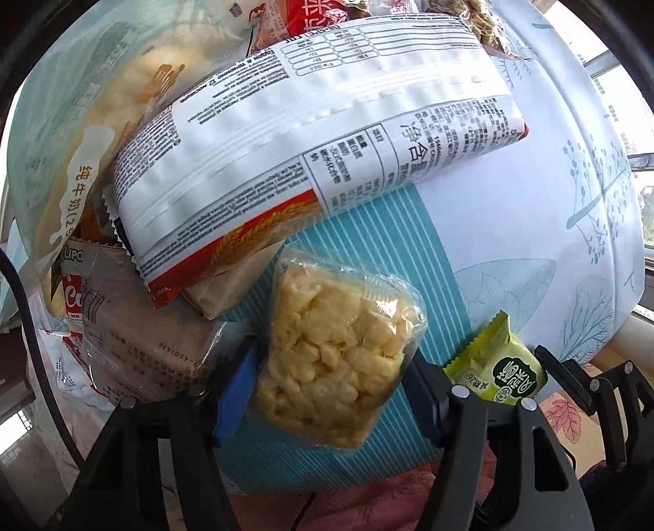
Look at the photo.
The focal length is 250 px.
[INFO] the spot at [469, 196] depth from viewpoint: 0.078 m.
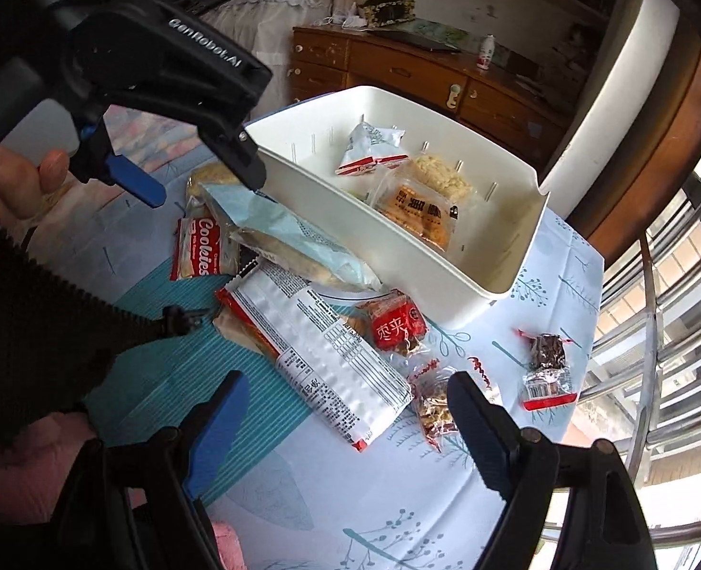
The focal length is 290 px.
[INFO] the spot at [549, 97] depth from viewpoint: 0.644 m.
